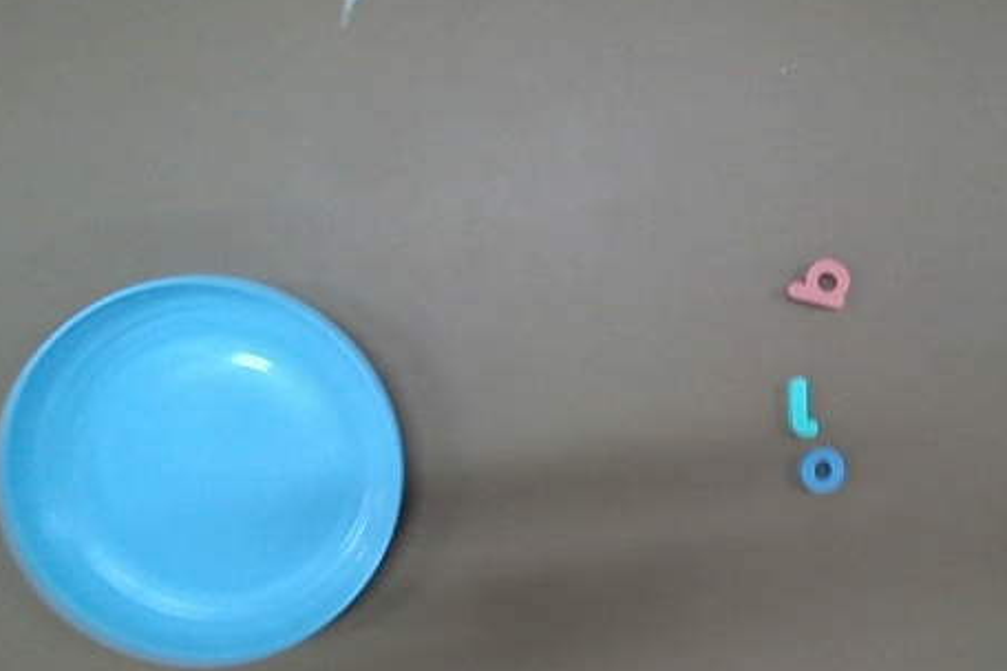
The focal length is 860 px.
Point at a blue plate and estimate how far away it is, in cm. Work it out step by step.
Location: (199, 480)
Opposite edges: (18, 561), (378, 382)
Size in pixels = sqrt((378 - 18)**2 + (561 - 382)**2) = 402 px
True size ~ 20.0 cm
Depth = focal length * true size / size in pixels = 860 * 20.0 / 402 = 42.8 cm
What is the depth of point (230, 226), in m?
0.45
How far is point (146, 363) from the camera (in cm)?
43.9
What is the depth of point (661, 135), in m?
0.46
